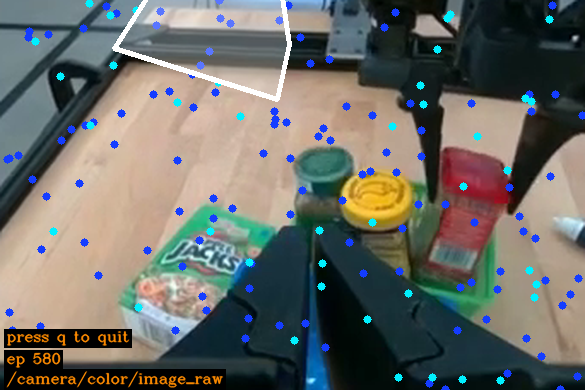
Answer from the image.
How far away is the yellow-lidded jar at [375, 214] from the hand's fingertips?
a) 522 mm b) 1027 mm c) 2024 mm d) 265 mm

d) 265 mm

